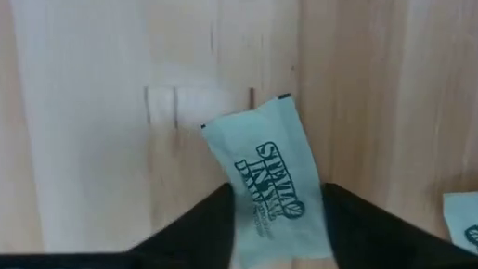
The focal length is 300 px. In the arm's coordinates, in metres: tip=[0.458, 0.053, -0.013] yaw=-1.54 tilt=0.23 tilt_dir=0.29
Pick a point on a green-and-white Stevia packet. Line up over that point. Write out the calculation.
Green-and-white Stevia packet: at (267, 184)
Spot straight below the gripper: (283, 196)
Error right in the image ≈ -0.005 m
Error up in the image ≈ 0.009 m
Image right, in the arm's axes = (cos(yaw), sin(yaw)) = (cos(-1.54), sin(-1.54)) = (0.031, -1.000)
Image up, in the arm's axes = (-sin(yaw), cos(yaw)) = (1.000, 0.031)
Move = error right * image right + error up * image up = -0.005 * (0.031, -1.000) + 0.009 * (1.000, 0.031) = (0.009, 0.005) m
New position = tip + move = (0.458, 0.053) + (0.009, 0.005) = (0.467, 0.058) m
Length of the move = sqrt(0.009^2 + 0.005^2) = 0.010 m
Lined up already (within 0.02 m)? 0.010 < 0.02, so yes
